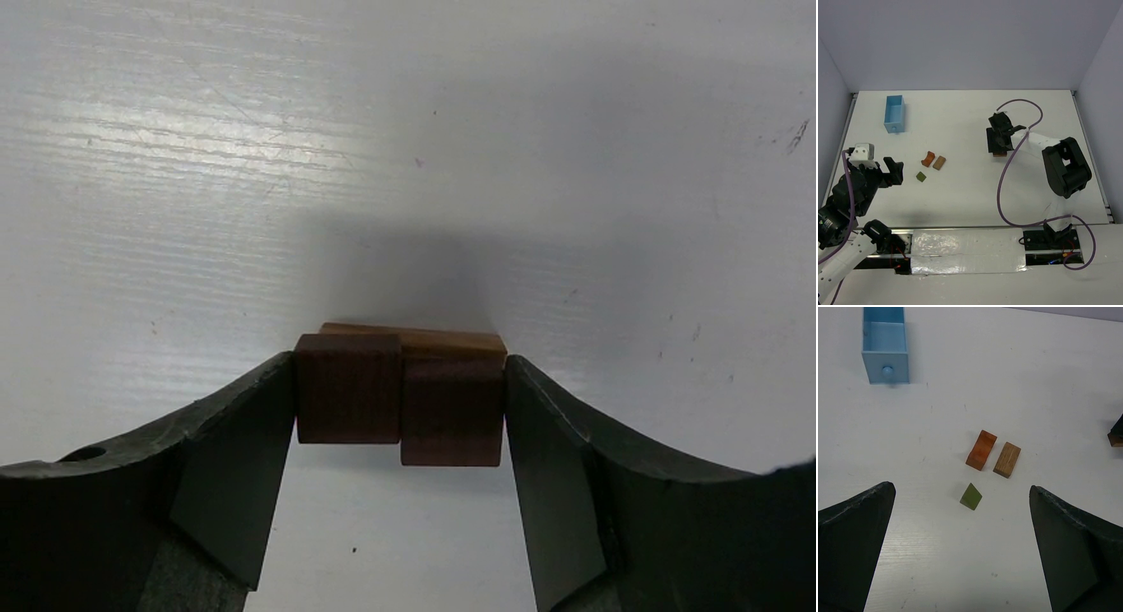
Measured at the fingertips, my distance to the lighter brown block located at (x=414, y=340) is 12 millimeters.
